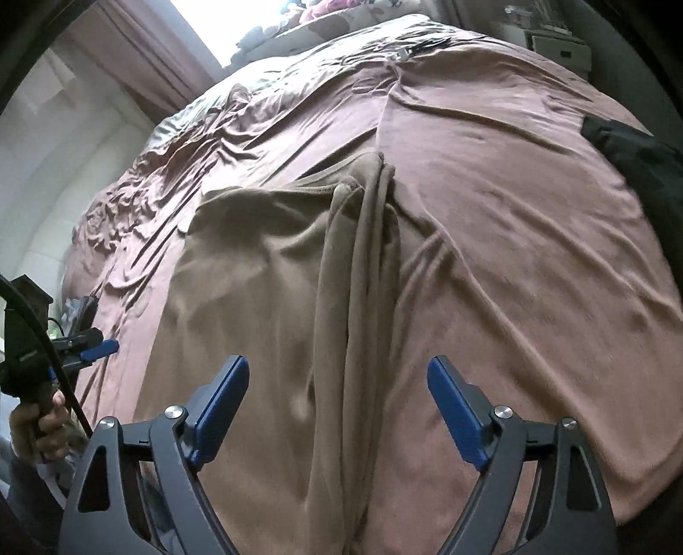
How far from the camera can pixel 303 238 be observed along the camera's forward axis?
23.1 cm

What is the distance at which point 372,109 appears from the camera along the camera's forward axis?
352mm

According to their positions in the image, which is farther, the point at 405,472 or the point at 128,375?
the point at 128,375

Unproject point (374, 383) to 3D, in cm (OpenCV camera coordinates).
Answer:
(2.3, 5.6, 16.0)

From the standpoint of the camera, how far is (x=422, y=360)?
6.41 inches

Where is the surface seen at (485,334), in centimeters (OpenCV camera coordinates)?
(9.3, 2.7, 15.3)

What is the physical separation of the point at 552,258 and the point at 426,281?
3.96 inches

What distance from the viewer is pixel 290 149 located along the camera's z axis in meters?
0.384

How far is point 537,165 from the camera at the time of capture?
0.619ft

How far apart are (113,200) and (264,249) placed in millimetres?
962

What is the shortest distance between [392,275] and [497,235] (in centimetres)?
8.9

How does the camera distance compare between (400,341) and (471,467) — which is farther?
(400,341)

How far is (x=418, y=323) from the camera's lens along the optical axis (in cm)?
17.5

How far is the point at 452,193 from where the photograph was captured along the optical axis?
21.3 centimetres

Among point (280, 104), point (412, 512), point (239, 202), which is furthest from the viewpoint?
point (280, 104)

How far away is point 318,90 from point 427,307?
491mm

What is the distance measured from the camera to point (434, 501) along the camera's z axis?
0.382 ft

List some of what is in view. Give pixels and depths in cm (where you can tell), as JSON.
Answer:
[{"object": "bright window", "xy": [240, 25]}, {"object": "bedspread", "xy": [512, 191], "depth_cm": 18.9}]
